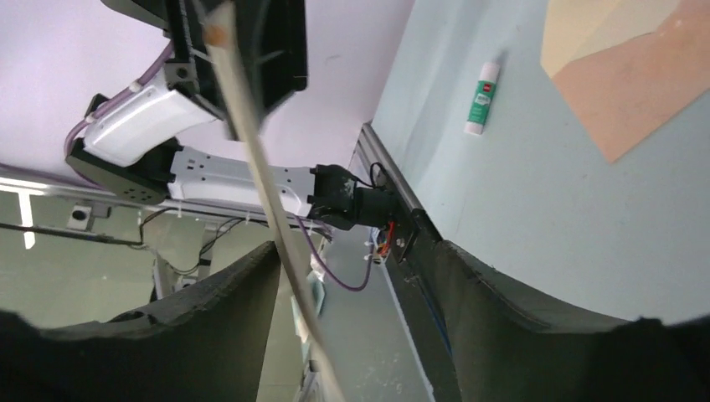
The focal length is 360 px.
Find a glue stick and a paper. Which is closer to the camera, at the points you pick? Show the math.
Glue stick: at (491, 69), depth ≈ 40.7 cm
Paper: at (625, 59), depth ≈ 27.0 cm
Depths: 27.0 < 40.7
Answer: paper
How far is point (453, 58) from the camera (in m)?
0.514
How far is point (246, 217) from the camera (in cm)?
88.3
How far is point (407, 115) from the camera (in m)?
0.632
